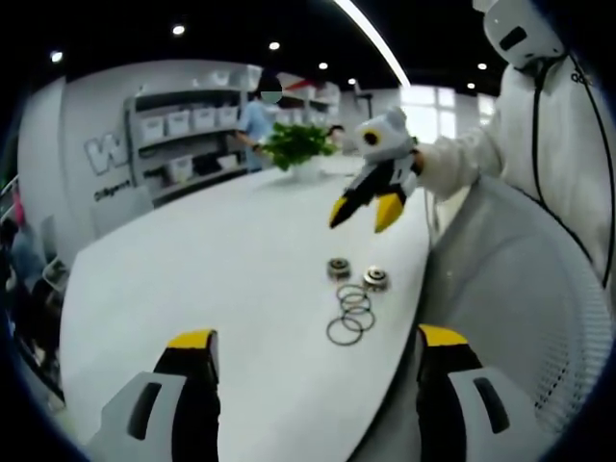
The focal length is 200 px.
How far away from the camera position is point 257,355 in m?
0.205

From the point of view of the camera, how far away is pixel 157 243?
48.7 centimetres

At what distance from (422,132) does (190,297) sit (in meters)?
5.182

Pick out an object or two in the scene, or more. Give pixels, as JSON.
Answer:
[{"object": "rings", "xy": [350, 312]}]

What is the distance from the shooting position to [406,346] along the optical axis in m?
0.220

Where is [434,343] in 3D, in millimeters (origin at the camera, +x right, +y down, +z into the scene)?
(62, 55, 81)

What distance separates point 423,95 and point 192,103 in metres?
4.787

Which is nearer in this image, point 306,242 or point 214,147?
point 306,242

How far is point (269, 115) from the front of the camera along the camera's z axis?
157.9 centimetres

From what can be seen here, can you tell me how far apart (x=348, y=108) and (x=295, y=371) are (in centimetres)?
543.5

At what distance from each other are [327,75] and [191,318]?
534.9 cm

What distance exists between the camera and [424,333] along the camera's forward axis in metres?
0.091

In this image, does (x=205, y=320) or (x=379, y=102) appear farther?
(x=379, y=102)

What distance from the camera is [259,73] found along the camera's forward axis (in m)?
2.247

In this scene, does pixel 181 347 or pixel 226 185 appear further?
pixel 226 185

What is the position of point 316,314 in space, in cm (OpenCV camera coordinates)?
(0.3, 10.6, 26.3)

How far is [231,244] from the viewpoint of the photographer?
45.2 cm

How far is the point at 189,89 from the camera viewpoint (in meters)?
1.511
